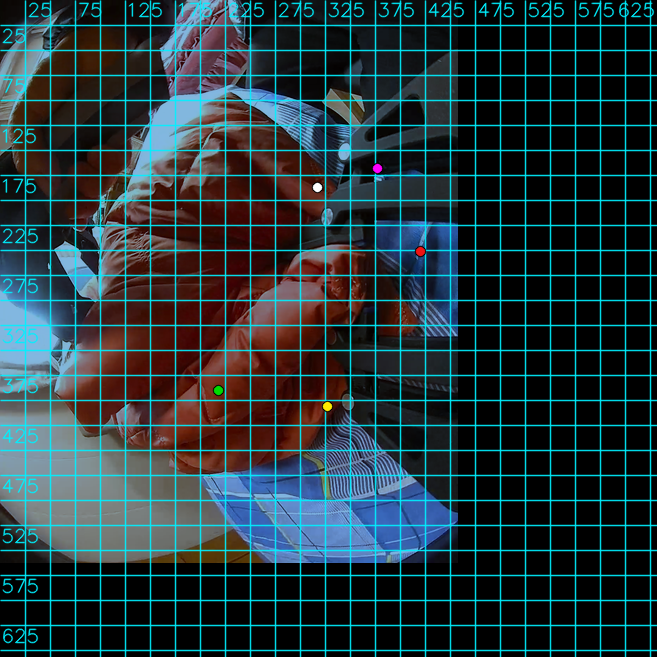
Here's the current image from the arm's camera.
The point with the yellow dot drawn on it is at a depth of 105 mm.
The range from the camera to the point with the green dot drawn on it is 82 mm.
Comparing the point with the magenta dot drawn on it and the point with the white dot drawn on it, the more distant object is the point with the white dot drawn on it.
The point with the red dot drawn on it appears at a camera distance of 87 mm.
